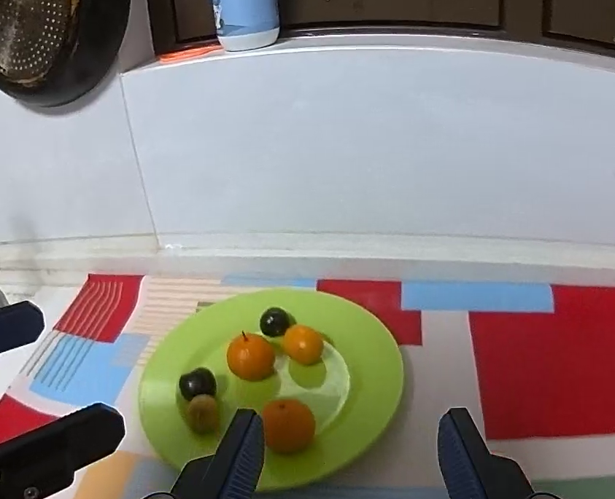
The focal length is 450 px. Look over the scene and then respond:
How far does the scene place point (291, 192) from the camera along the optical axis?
1.442 feet

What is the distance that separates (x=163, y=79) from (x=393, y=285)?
1.002 feet

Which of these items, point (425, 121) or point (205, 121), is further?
point (205, 121)

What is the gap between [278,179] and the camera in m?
0.434

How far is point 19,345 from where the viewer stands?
0.157 metres

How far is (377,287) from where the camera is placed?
17.42 inches

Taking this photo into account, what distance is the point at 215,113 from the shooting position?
40.8cm

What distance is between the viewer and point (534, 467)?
262mm

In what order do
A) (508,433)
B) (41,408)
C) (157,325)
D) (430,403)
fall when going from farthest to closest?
(157,325) → (41,408) → (430,403) → (508,433)

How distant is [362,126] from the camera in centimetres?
39.1

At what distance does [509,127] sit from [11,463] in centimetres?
41.0

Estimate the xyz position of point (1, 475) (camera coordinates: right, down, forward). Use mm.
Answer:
(-82, 55, 86)

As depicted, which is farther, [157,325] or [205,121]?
[157,325]

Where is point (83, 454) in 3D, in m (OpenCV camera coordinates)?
(-0.066, 0.057, 0.108)

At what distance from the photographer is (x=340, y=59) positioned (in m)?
0.362

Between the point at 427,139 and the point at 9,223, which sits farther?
the point at 9,223

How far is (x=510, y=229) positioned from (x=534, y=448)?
8.67 inches

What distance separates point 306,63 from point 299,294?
0.218 metres

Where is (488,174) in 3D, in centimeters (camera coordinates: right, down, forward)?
(16.6, -7.3, 39.0)

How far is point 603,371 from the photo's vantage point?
1.066 ft

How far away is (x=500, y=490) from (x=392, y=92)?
0.349m

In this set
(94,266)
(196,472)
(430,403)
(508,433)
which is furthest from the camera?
(94,266)

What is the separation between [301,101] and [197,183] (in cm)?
14.0
